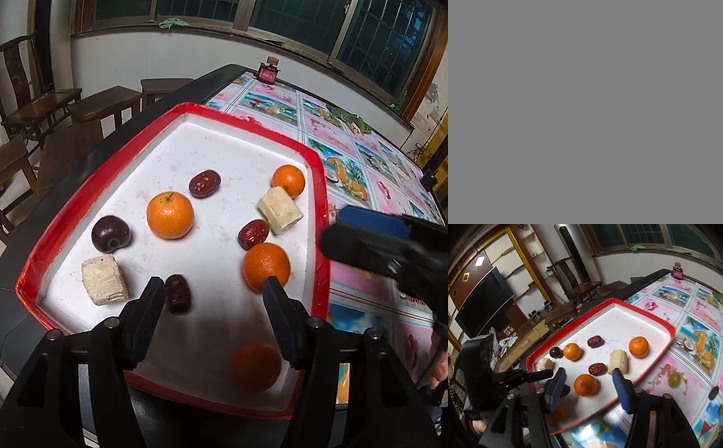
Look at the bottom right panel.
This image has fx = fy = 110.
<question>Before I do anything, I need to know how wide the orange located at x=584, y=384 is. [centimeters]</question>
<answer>3.7 cm</answer>
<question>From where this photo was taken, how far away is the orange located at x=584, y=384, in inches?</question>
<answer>5.9 in</answer>
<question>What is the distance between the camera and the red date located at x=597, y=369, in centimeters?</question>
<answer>17.6 cm</answer>
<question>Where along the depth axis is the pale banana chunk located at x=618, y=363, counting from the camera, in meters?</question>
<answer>0.155 m</answer>
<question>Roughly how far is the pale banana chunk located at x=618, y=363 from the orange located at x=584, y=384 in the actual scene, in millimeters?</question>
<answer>60 mm</answer>
